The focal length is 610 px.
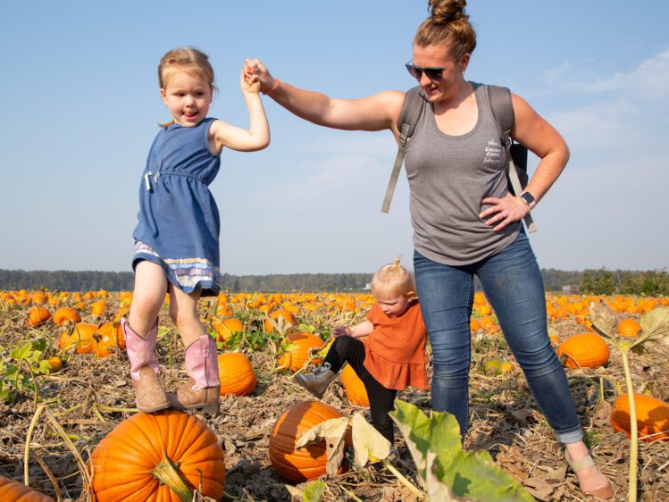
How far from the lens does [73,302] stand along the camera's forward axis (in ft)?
29.5

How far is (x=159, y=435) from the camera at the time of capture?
7.98 ft

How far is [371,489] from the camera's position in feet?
8.71

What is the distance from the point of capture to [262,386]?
478cm

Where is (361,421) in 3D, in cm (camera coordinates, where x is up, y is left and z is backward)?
(-62, -10, -222)

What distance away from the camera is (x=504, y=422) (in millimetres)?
3862

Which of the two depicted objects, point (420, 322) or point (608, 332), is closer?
point (608, 332)

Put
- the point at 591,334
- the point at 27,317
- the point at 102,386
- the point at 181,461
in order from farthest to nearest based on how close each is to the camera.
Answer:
the point at 27,317 > the point at 591,334 > the point at 102,386 > the point at 181,461

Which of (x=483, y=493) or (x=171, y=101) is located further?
(x=171, y=101)

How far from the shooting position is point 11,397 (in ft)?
12.7

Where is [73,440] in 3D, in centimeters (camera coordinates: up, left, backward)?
(-98, 134, -315)

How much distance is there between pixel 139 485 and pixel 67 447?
921 millimetres

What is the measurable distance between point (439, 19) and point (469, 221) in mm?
901

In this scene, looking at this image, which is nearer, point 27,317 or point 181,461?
point 181,461

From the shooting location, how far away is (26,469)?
2144 millimetres

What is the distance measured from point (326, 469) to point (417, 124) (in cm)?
163

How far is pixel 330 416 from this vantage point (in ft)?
9.91

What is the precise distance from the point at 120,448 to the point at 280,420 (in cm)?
86

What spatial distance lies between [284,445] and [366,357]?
0.72m

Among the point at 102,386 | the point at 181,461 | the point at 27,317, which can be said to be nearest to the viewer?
the point at 181,461

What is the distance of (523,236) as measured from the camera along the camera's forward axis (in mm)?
2854

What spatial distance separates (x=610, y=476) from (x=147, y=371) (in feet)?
7.28

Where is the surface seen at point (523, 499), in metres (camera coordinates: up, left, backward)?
(-0.60, -0.45, -1.47)
